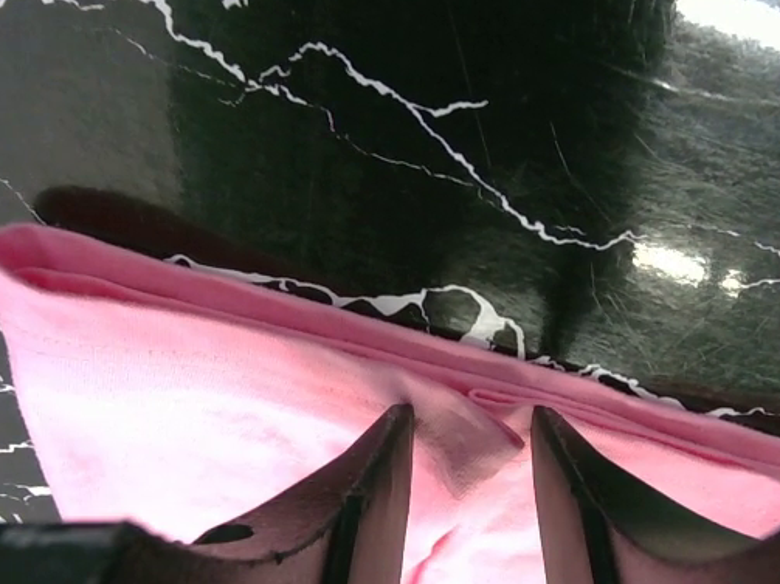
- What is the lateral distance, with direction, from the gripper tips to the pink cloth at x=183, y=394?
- Left 7.0 cm
